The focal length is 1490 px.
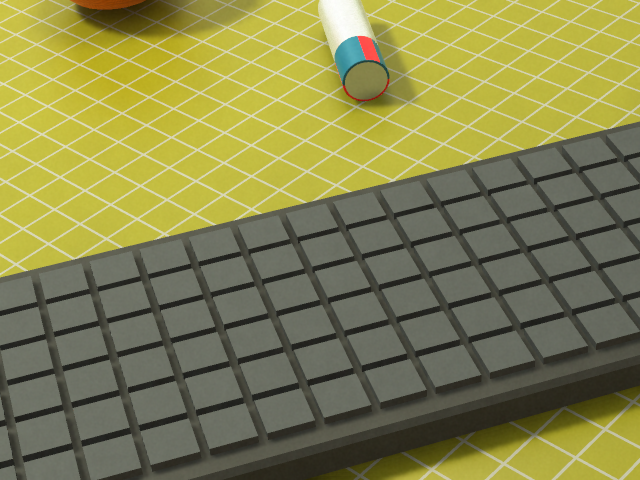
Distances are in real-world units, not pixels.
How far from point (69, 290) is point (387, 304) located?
0.380 feet

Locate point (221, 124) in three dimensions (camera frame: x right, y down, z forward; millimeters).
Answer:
(-43, -51, 651)

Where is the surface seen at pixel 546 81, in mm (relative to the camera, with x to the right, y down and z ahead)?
(100, -70, 658)

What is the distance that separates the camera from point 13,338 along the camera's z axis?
520mm

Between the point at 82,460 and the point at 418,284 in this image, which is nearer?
the point at 82,460

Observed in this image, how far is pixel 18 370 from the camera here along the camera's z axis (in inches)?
19.94

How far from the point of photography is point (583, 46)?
0.679 metres

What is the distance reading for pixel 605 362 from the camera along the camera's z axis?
0.491m

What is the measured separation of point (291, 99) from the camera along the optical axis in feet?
2.173

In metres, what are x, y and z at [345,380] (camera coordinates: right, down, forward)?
(0.008, 0.046, 0.490)

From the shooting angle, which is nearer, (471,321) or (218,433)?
(218,433)

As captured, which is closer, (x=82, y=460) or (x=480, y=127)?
(x=82, y=460)

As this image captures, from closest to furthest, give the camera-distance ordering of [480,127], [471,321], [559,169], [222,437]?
[222,437] < [471,321] < [559,169] < [480,127]

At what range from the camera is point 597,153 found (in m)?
0.581

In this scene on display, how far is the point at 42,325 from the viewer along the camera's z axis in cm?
52.4

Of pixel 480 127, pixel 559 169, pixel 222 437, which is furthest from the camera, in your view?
pixel 480 127

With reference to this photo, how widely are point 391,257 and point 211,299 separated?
0.067 metres

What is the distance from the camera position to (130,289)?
0.537 metres

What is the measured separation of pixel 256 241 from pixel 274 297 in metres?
0.034

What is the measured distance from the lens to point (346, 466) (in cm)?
47.9

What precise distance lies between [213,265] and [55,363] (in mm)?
69

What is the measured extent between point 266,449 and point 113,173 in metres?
0.195
